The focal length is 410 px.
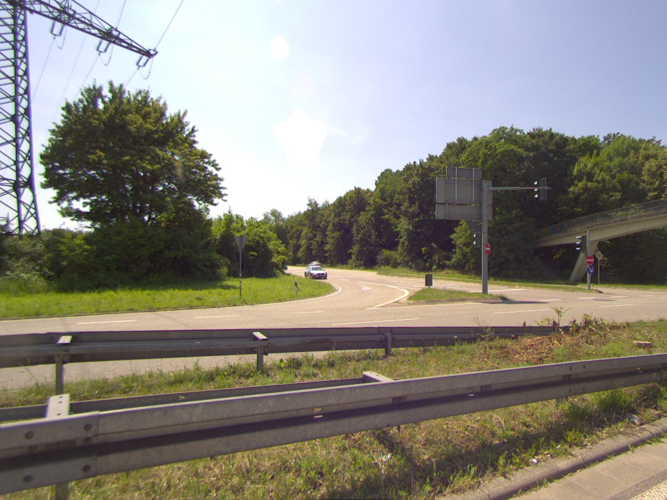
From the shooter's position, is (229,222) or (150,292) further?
(229,222)

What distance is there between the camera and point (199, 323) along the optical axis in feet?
35.3

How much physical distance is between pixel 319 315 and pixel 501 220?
42375mm

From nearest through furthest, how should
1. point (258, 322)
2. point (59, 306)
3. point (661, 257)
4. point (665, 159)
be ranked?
point (258, 322)
point (59, 306)
point (661, 257)
point (665, 159)

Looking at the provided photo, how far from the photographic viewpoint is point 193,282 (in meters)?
22.7

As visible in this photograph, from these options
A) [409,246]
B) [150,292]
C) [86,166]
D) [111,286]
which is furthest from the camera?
[409,246]

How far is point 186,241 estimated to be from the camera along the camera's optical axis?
957 inches

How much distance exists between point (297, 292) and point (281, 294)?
5.42 ft

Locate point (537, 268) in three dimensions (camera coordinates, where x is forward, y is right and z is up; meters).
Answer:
(46.96, 23.97, -2.16)

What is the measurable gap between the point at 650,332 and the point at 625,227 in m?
36.7

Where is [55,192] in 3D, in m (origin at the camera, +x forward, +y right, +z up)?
(23.44, -15.26, 3.02)

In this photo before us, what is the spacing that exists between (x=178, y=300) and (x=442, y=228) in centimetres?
5268

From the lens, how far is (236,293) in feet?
62.2

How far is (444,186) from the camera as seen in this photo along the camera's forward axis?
2054 centimetres

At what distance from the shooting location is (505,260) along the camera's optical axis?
48603 mm

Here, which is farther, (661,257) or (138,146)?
(661,257)

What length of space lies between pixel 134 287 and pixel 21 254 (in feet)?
18.6

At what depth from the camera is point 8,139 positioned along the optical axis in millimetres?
27444

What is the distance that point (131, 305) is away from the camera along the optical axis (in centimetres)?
1488

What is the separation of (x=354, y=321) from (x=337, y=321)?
0.49 meters

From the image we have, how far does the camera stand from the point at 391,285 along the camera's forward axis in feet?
102

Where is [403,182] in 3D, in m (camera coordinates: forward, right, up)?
(68.40, 11.79, 10.86)
